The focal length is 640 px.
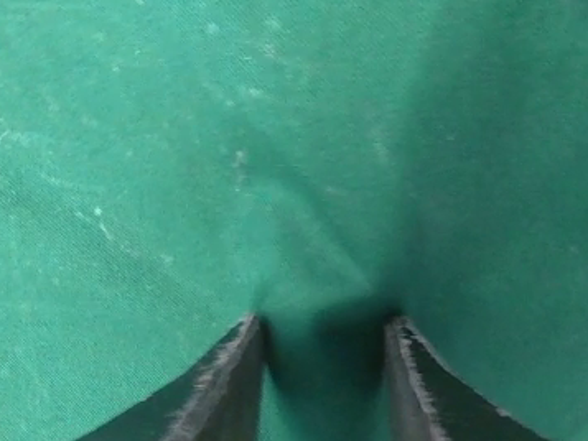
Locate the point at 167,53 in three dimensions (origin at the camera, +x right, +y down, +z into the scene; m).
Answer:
(-0.030, -0.040, 0.156)

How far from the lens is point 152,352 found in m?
0.156

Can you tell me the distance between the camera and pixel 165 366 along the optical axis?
0.155 meters

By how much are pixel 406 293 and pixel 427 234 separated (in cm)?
1.4

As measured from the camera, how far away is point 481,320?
147mm

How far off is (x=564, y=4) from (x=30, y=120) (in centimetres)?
13.1

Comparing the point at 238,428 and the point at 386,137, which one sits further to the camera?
the point at 386,137

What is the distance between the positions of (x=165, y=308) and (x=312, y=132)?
2.14 inches

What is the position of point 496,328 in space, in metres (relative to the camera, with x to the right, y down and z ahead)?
(0.048, 0.025, 0.147)

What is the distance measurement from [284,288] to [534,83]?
7.4 centimetres

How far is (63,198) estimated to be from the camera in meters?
0.163

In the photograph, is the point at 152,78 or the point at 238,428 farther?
the point at 152,78

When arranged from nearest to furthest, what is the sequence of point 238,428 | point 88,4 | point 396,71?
point 238,428
point 396,71
point 88,4

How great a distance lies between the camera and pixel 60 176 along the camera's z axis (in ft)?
0.536

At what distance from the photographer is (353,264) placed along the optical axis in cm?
14.2

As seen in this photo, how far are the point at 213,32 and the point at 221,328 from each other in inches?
2.71

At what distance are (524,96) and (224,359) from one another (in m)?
0.088

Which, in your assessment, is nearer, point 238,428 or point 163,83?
point 238,428

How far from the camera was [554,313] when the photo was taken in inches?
5.83

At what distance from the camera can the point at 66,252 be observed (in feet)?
0.537

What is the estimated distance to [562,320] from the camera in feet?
0.486

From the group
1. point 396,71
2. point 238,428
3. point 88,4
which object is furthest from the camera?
point 88,4

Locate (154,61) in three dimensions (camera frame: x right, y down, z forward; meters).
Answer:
(-0.033, -0.038, 0.157)
